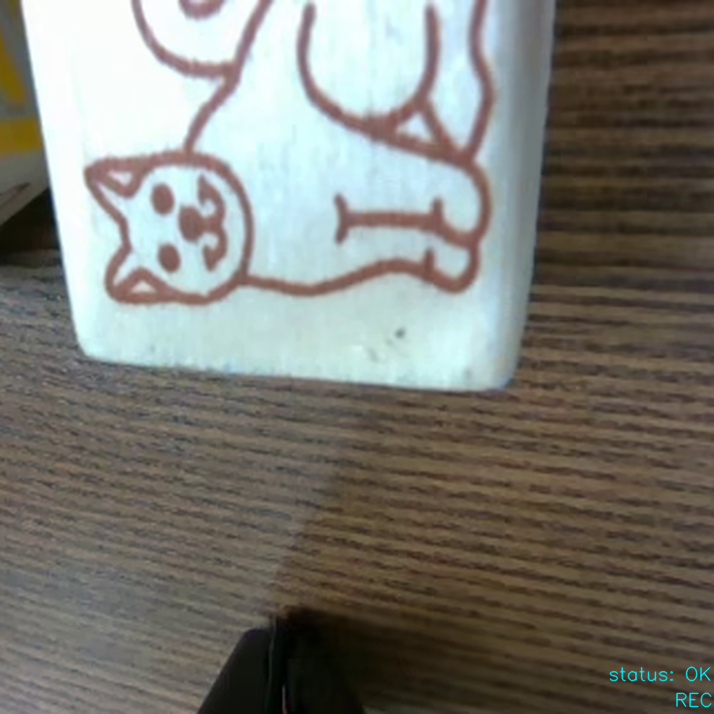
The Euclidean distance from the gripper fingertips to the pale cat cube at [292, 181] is 0.07 meters.
